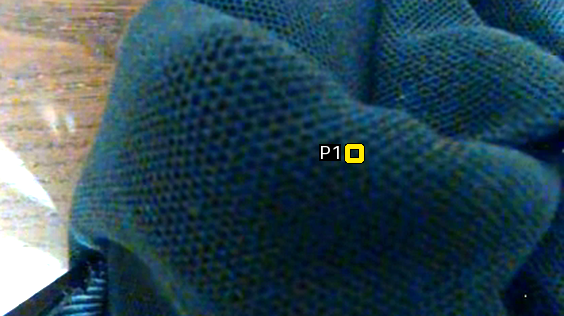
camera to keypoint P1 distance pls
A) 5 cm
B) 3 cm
A
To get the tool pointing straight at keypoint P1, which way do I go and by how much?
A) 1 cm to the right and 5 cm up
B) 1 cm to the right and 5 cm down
A
